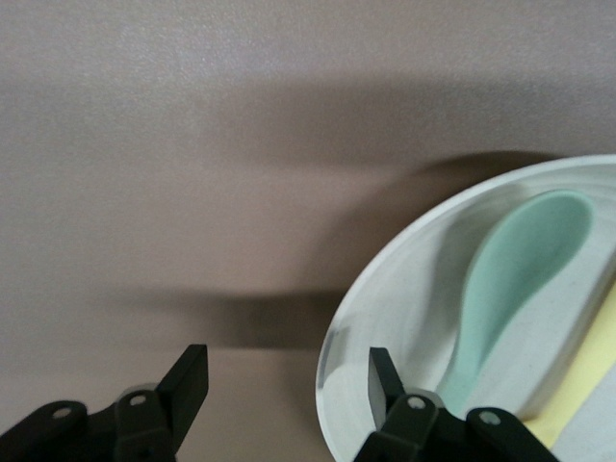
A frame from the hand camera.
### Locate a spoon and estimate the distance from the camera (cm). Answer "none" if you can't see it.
510,279, 15.2 cm

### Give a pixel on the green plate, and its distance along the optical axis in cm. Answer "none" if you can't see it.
none

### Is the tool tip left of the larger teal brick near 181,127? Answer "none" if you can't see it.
none

